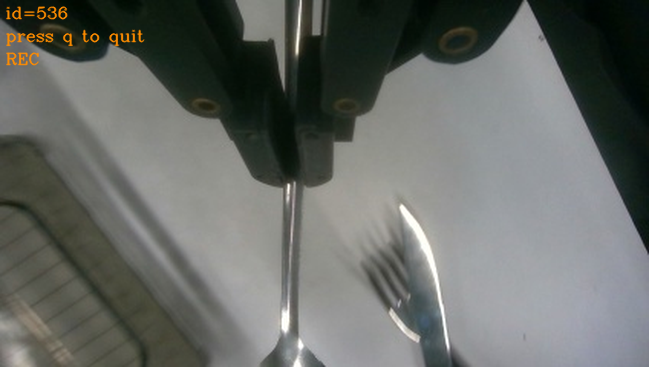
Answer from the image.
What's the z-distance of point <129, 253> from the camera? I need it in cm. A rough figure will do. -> 16 centimeters
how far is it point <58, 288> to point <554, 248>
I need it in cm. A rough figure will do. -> 23 centimeters
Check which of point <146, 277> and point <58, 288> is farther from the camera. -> Point <146, 277>
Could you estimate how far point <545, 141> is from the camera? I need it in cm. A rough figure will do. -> 17 centimeters
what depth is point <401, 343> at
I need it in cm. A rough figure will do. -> 18 centimeters
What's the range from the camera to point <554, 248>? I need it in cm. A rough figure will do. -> 18 centimeters
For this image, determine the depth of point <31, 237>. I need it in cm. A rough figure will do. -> 13 centimeters
